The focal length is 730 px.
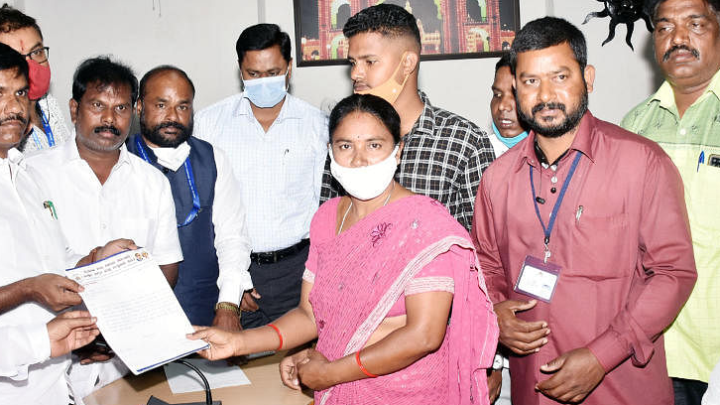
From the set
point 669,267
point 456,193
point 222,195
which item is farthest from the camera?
point 222,195

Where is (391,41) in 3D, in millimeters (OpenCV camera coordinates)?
(118, -600, 2747)

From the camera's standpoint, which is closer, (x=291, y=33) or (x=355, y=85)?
(x=355, y=85)

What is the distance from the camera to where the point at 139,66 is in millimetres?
5185

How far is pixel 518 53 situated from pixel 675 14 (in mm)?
682

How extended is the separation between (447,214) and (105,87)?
1.54 meters

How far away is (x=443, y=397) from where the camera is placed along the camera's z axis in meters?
1.99

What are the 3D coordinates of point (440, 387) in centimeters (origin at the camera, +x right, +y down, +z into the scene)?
(22, 51, 198)

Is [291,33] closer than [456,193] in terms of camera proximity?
No

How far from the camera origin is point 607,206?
2.07 meters

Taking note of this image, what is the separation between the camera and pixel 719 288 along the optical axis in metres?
2.30

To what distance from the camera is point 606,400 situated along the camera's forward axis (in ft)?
6.70

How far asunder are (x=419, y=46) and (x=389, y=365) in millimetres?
1393

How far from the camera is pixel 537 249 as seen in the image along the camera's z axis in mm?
2151

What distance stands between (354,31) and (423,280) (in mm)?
1247

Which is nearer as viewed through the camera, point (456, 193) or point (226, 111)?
point (456, 193)

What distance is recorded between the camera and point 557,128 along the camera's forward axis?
212 cm

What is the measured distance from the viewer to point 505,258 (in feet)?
7.36

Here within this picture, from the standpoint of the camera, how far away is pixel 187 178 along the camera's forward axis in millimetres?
3193

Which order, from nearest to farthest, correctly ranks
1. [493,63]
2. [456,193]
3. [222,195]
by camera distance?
[456,193], [222,195], [493,63]

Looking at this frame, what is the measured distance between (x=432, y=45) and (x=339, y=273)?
10.9ft

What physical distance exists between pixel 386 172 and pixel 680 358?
3.98 feet

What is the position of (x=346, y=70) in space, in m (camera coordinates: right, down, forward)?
(-0.09, -0.91, 5.11)
